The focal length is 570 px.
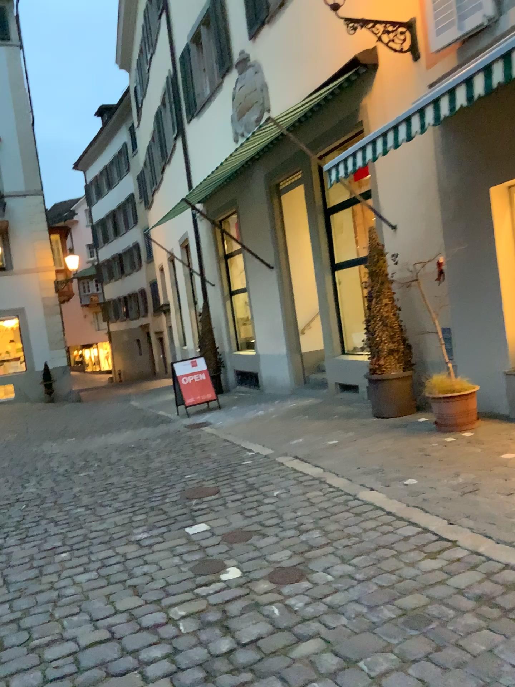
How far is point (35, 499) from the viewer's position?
4875mm

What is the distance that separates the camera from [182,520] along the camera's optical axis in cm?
399

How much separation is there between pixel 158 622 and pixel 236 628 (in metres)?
0.38

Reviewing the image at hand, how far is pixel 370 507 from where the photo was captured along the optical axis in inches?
150

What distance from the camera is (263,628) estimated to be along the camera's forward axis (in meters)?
2.47

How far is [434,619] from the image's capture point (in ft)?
7.73

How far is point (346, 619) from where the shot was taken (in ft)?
8.02

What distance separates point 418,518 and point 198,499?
176 cm

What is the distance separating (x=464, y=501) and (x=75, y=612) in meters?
2.34

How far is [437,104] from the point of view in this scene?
3.85 metres

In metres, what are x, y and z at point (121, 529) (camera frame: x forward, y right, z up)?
(3.95, -0.94, -1.34)

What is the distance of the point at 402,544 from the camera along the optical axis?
3.14 metres

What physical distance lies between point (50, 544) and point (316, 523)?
5.76 ft

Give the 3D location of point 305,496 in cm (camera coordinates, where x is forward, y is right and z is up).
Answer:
(423, 37, -119)

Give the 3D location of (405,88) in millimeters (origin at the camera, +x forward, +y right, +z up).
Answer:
(4355, 1138, 1891)

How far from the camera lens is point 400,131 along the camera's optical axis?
14.1 feet
